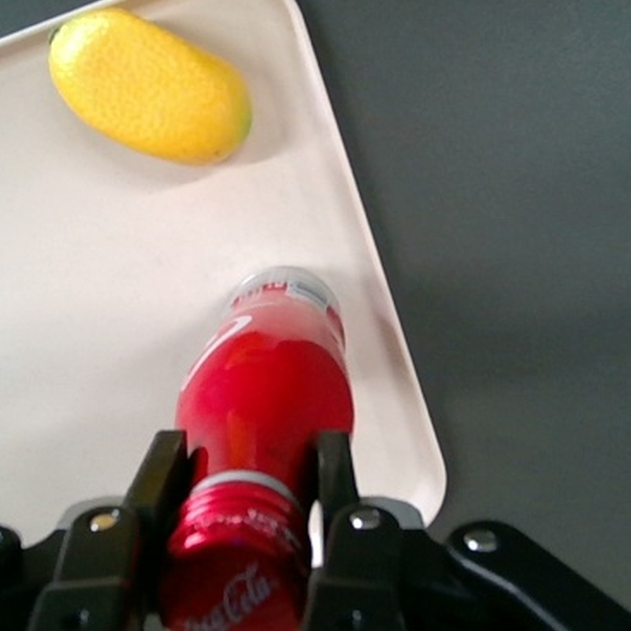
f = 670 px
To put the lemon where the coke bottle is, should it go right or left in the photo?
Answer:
Right.
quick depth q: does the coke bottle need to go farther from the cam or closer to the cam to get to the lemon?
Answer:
Farther.
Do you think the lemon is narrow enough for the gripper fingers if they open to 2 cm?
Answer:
No.
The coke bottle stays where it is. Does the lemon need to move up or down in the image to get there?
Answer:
Down.
